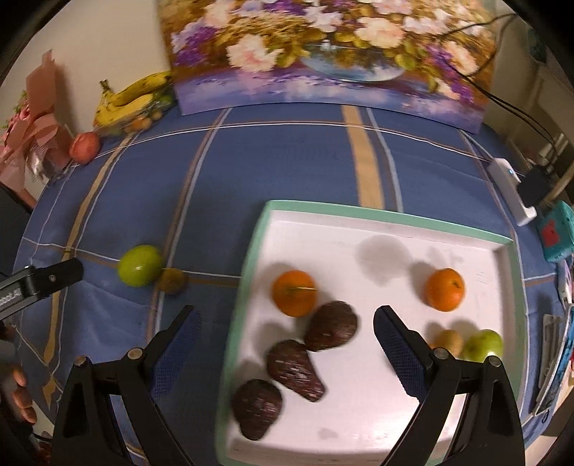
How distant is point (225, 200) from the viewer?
0.754ft

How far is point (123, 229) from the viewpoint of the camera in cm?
22.7

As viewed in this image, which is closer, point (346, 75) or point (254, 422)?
point (254, 422)

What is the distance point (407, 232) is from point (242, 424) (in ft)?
0.72

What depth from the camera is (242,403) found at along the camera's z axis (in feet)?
0.40

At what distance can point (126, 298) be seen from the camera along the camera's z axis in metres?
0.19

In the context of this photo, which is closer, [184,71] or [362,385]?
[362,385]

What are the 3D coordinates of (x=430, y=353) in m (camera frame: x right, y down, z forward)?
(0.055, 0.041, 0.064)

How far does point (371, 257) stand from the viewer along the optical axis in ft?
0.63

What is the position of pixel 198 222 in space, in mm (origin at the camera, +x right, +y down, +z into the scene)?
(-94, -25, 221)

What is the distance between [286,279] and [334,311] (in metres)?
0.04

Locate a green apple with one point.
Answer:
(483, 344)

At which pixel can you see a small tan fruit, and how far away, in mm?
(448, 341), 132 mm

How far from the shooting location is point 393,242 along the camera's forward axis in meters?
0.20

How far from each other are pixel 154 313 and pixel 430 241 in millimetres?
287

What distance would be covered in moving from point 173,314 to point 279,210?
0.14 metres

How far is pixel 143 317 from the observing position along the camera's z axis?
0.18 meters

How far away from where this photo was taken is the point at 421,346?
68 mm
